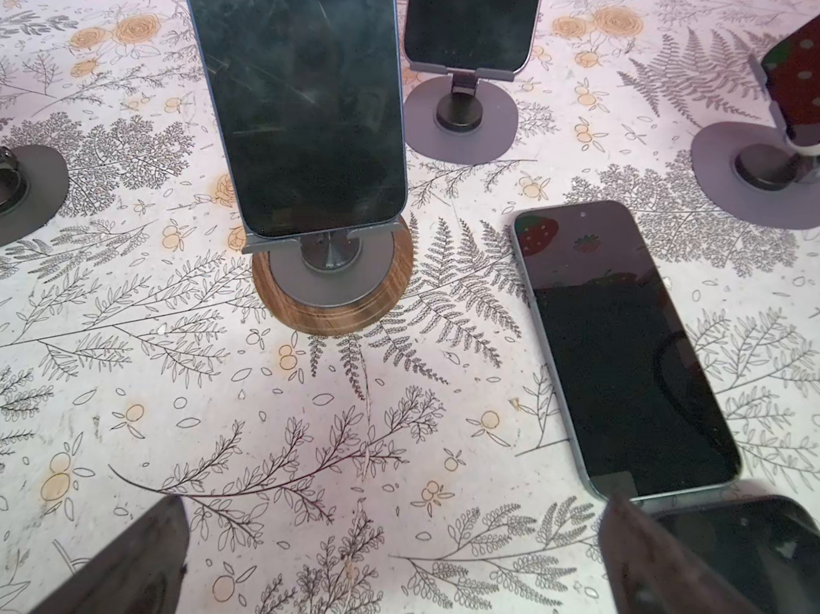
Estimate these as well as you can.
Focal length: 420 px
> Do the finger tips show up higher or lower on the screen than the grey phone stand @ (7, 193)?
The finger tips are lower in the picture.
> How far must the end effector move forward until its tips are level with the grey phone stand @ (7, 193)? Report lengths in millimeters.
Something like 208 millimeters.
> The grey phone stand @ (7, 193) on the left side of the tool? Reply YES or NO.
YES
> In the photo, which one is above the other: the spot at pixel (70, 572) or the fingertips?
In the photo, the fingertips are above the spot at pixel (70, 572).
